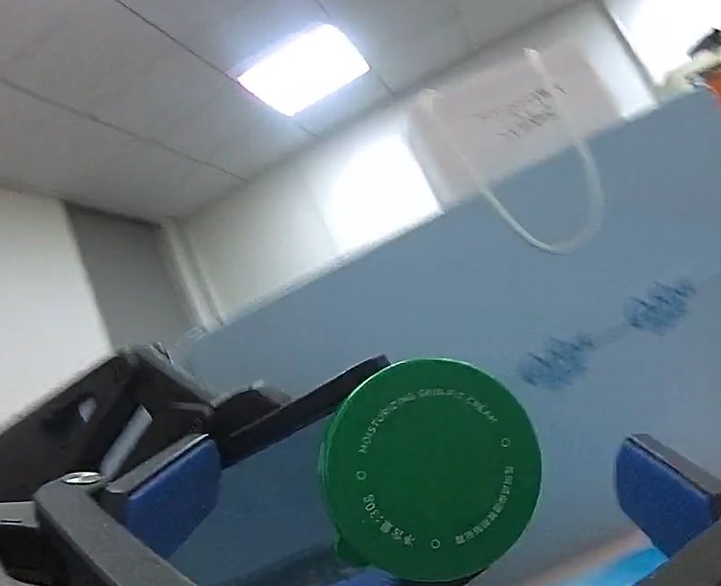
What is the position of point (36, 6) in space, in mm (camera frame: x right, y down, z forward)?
(-1218, -1040, 2094)

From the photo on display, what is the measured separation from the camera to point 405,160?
4.27 meters

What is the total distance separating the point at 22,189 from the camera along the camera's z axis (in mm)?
3280

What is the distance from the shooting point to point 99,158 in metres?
3.42

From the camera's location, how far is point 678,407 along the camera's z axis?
1.426ft

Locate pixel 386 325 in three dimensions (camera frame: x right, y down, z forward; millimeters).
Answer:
(19, 23, 484)

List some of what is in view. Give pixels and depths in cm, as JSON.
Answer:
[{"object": "light blue box", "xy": [616, 262], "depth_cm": 45.2}, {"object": "white bag", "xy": [509, 137], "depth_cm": 49.9}]

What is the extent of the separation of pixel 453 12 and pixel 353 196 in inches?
54.90

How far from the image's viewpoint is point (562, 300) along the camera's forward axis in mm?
458

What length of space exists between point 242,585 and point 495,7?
3.84m

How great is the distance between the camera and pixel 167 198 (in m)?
4.35

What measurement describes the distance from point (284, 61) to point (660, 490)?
3481mm

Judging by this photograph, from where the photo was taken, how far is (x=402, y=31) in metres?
3.53

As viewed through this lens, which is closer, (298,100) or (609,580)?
(609,580)

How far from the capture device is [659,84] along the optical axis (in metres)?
3.71

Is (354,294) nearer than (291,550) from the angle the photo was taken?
No

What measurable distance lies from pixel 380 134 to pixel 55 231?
2161mm

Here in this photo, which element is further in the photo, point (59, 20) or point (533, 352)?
point (59, 20)
